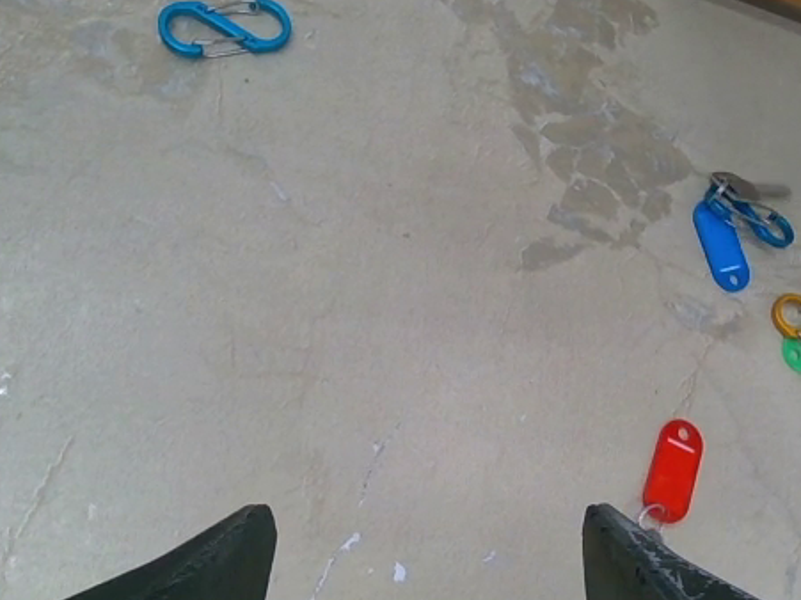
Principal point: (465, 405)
- With axes x right, y down, z forward, give the vector in inches that goes from the camera to the red-tagged key.
= (3.6, 1.1, 12.1)
- If the camera's axes are x right, y down, z forward, what are the coordinates of the lone blue S-clip relative to the camera, in inches?
= (-3.8, -6.0, 10.8)
